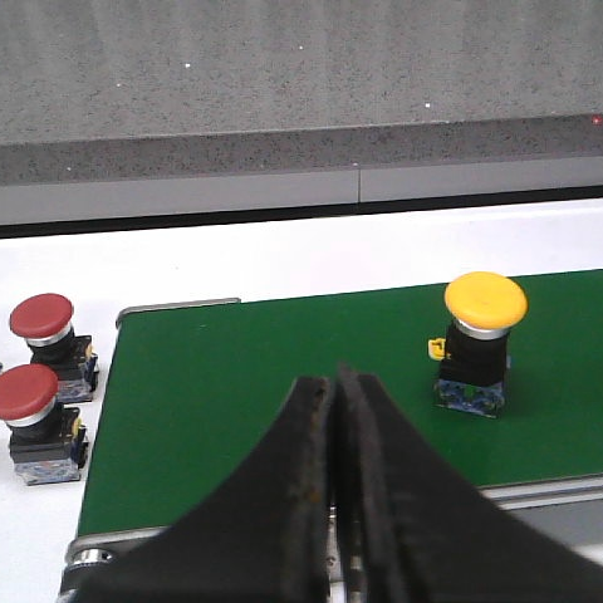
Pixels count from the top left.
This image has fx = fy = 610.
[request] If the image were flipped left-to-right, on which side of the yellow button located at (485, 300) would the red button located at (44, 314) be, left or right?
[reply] right
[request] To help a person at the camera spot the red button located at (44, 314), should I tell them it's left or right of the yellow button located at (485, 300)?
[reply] left
